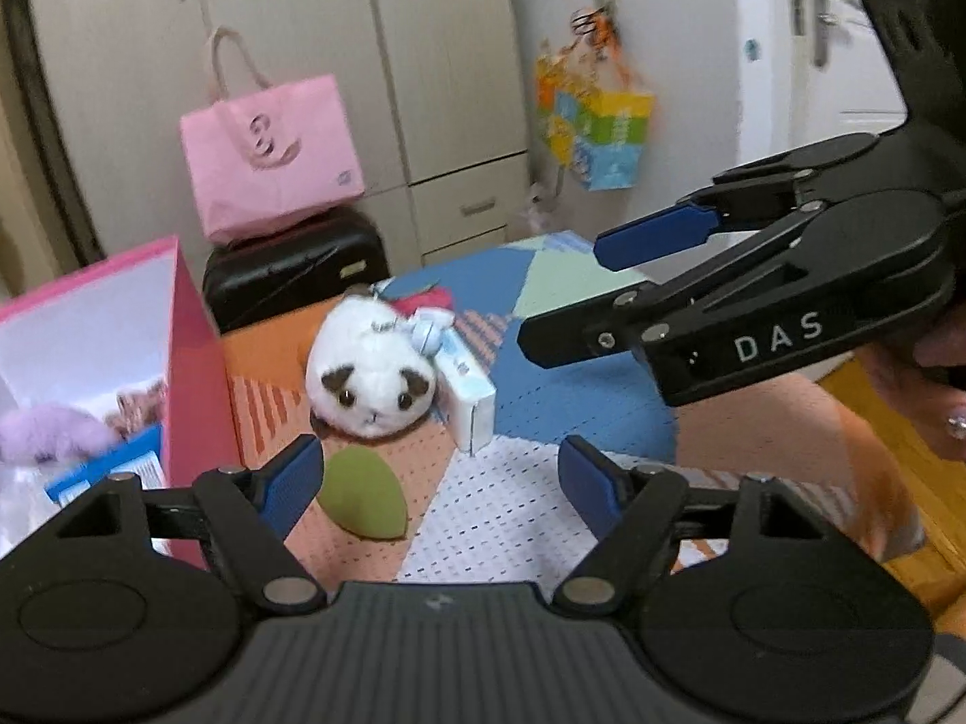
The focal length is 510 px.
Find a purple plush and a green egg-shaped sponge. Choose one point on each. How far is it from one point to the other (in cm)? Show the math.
Purple plush: pixel (39, 436), depth ~ 22.2 cm
Green egg-shaped sponge: pixel (364, 495), depth ~ 22.9 cm
Offset in the image plane ~ 19.6 cm
Depth offset = 22.9 - 22.2 = 0.7 cm
Total distance = sqrt(offset in the image plane**2 + depth offset**2) = sqrt(19.6**2 + 0.7**2) = 19.6 cm
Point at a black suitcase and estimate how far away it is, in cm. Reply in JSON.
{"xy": [293, 264], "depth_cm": 87.9}
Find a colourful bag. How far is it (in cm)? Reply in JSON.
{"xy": [592, 124], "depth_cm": 81.5}
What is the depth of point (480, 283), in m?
0.435
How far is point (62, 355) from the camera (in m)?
0.326
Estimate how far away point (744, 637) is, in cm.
4.3
